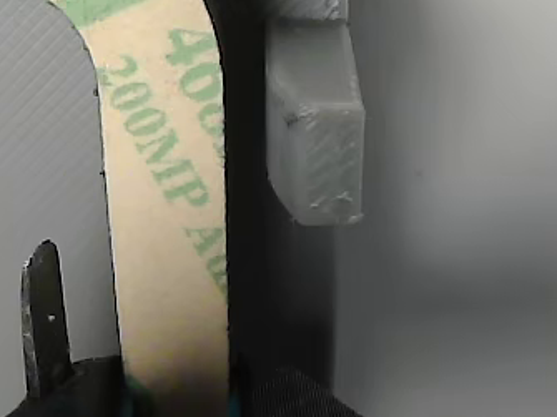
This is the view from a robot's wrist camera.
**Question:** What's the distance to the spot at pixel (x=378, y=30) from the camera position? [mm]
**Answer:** 176

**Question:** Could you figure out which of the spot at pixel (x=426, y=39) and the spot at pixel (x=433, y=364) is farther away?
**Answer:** spot at pixel (x=433, y=364)

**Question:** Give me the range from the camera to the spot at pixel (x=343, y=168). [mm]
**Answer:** 105

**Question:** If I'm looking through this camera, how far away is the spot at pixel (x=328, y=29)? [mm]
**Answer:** 118

